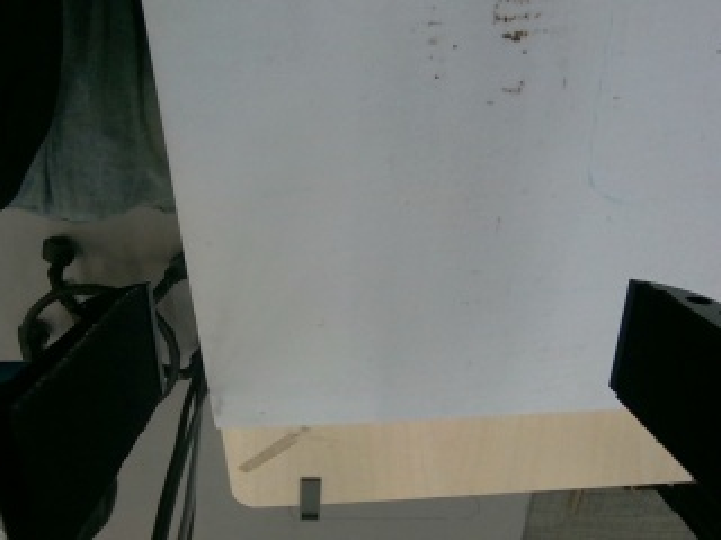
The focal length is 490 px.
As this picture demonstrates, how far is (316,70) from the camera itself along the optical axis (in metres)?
0.323

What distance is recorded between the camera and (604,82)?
342 millimetres

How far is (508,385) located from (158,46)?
381 mm

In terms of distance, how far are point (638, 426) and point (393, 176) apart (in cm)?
36.1

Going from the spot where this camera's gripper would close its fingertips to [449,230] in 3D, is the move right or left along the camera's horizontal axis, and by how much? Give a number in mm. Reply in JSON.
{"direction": "right", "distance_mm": 64}

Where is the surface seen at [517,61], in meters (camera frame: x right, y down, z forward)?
(0.104, -0.139, 0.332)

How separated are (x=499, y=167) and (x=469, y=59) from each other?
7.8 centimetres

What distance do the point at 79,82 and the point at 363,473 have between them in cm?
44.8

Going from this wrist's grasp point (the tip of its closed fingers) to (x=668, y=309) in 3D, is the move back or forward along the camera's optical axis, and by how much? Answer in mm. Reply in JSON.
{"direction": "back", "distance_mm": 25}

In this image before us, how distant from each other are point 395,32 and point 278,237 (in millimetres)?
162

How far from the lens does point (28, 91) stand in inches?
14.65

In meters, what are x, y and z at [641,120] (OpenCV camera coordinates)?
(0.197, -0.106, 0.355)

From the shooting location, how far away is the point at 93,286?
92.5 cm

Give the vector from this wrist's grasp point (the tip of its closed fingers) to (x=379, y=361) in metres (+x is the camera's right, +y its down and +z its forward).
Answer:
(0.013, 0.071, 0.303)

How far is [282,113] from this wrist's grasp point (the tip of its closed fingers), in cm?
25.3

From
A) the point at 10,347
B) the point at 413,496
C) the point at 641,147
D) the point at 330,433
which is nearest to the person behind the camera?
the point at 641,147

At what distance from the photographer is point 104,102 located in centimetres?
41.0

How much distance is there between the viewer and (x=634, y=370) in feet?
0.317

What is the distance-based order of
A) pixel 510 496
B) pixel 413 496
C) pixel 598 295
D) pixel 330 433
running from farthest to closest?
pixel 510 496 > pixel 413 496 > pixel 330 433 > pixel 598 295

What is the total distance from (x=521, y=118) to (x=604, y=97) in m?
0.058

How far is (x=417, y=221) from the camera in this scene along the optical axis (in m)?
0.370

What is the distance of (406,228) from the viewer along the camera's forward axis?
0.371m

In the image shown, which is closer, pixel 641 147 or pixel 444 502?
pixel 641 147

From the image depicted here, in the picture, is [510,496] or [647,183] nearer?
[647,183]

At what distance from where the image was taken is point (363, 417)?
0.438 metres

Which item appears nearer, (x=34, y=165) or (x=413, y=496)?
(x=34, y=165)

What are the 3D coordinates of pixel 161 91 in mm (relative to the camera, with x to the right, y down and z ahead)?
(-134, -120, 320)
